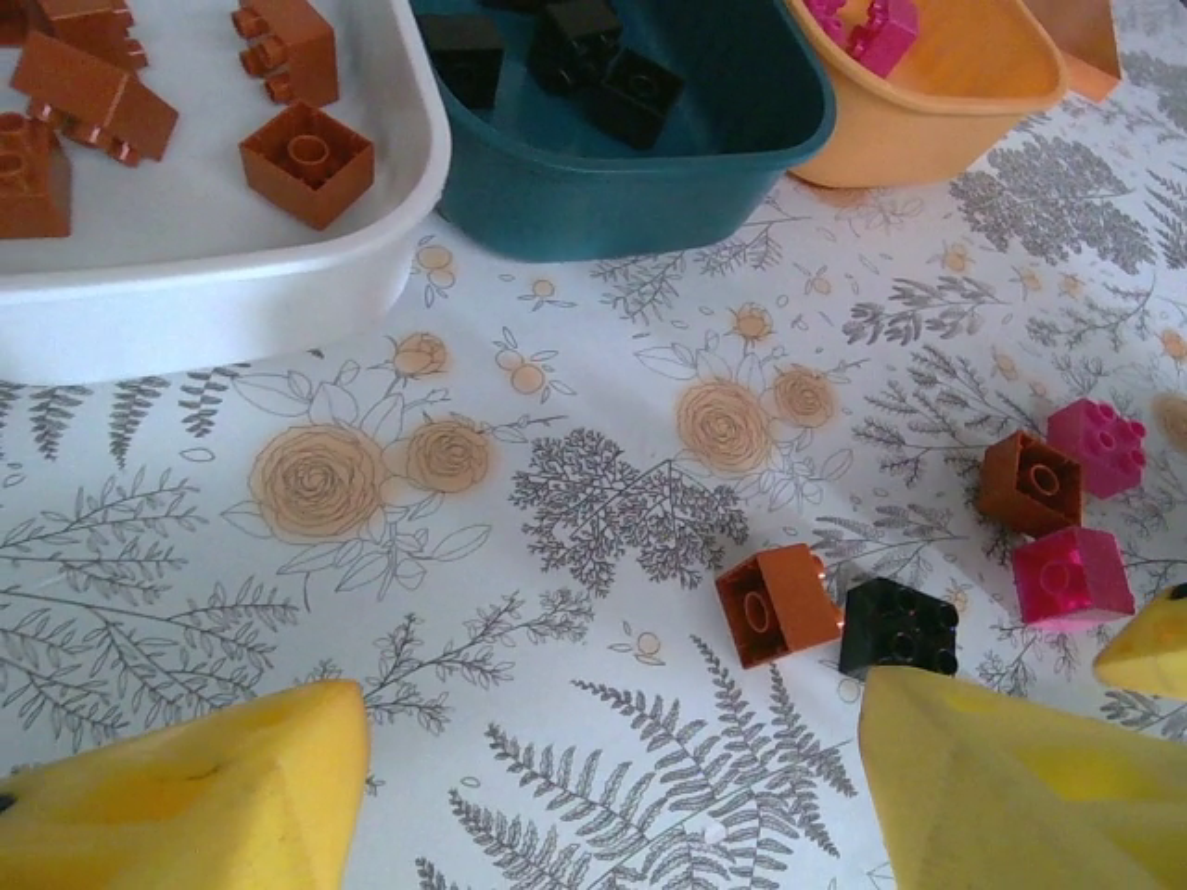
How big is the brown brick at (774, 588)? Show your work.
Real size ≈ 3.0 cm
Edges: (763, 552), (795, 650)
Size in pixels = √((795 − 763)² + (650 − 552)²) = 103 px
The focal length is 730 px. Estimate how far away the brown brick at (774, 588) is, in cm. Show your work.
Distance = focal length × real size ÷ size in pixels = 730 × 3.0 ÷ 103 = 21.3 cm
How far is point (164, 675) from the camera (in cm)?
19.1
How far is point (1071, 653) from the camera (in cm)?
28.0
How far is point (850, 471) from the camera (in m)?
0.288
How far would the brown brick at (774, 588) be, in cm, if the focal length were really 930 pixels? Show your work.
Distance = focal length × real size ÷ size in pixels = 930 × 3.0 ÷ 103 = 27.1 cm
